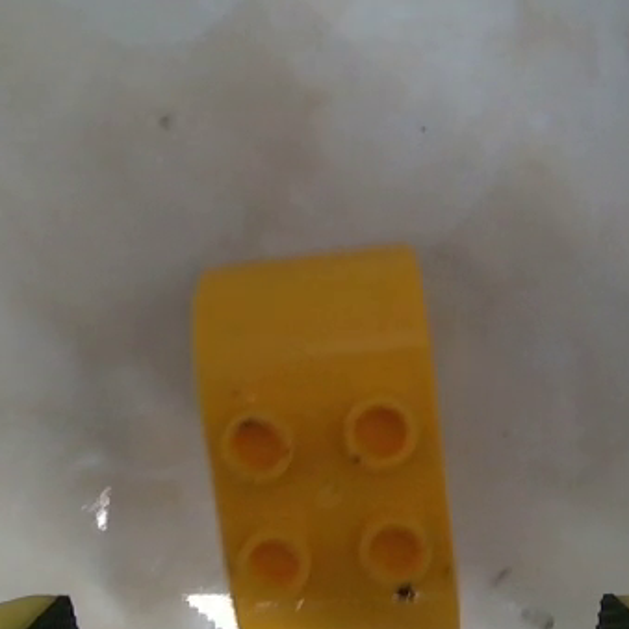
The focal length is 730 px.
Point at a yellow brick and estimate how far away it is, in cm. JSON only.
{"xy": [325, 451], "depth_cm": 9.7}
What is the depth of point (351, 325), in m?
0.097
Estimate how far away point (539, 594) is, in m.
0.119
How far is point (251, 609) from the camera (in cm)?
10.2
